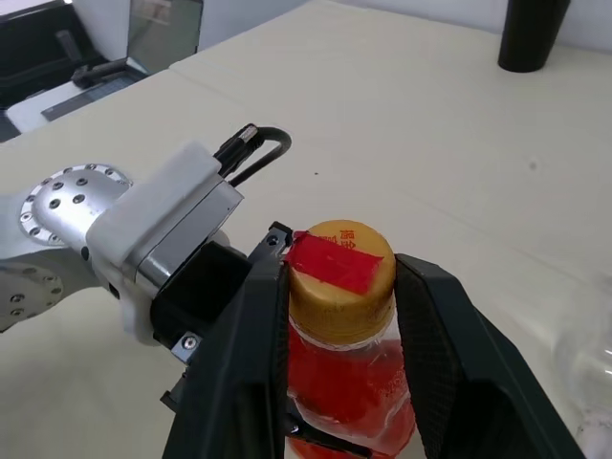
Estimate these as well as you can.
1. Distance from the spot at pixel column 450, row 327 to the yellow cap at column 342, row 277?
Around 0.034 metres
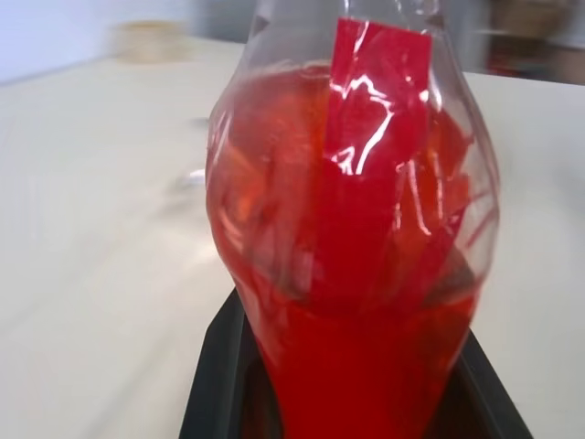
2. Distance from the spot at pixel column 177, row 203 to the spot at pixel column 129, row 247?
Around 0.052 metres
